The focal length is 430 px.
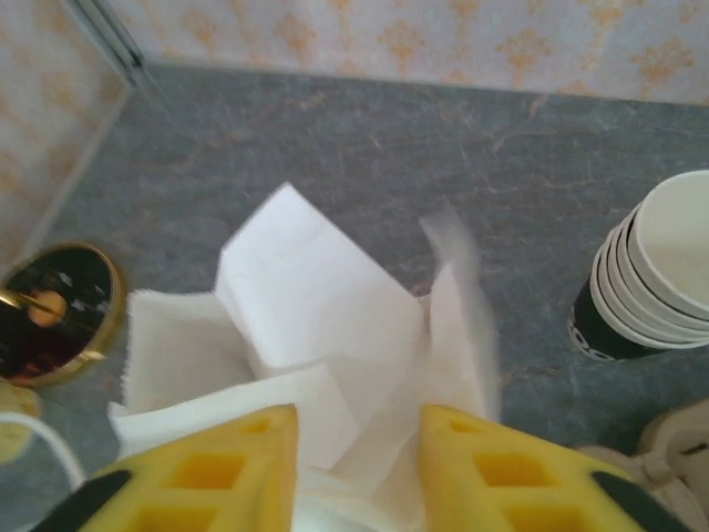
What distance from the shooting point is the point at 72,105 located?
0.608 m

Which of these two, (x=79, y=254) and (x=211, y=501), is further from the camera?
(x=79, y=254)

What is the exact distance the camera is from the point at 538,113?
19.57 inches

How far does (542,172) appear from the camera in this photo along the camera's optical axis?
46.3 cm

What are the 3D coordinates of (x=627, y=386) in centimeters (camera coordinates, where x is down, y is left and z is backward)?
(10.5, -22.8, -36.5)

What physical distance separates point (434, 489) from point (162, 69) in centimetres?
69.8

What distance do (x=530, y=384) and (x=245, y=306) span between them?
31.9cm

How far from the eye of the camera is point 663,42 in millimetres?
443

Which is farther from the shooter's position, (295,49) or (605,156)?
(295,49)

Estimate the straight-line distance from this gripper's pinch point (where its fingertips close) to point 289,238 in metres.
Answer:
0.062

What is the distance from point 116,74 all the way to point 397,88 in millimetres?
445

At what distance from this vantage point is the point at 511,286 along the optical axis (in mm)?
415

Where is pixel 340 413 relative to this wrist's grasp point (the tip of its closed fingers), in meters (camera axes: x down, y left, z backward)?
(0.008, 0.006, -0.030)

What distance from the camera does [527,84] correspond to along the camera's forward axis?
1.722ft

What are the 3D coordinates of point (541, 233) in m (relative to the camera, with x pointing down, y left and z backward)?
(-0.029, -0.183, -0.434)

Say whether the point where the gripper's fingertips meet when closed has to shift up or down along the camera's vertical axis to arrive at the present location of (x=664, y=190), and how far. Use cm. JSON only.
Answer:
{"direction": "up", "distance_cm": 7.6}

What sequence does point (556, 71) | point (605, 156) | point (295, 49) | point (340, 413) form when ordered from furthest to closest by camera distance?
1. point (295, 49)
2. point (556, 71)
3. point (605, 156)
4. point (340, 413)

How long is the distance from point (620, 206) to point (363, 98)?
318 millimetres

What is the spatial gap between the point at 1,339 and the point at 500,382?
1.637ft

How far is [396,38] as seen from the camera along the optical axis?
0.523 meters

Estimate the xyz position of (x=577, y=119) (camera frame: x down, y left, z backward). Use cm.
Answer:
(-16.2, -24.8, -48.7)

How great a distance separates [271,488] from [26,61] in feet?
2.242

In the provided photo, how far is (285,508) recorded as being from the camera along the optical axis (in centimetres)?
7.7

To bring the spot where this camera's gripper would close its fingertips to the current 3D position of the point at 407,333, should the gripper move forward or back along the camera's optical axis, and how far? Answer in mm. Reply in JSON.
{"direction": "forward", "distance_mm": 40}

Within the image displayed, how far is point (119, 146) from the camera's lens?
22.30 inches

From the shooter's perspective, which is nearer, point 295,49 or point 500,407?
point 500,407

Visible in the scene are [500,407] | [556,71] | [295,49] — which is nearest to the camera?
[500,407]
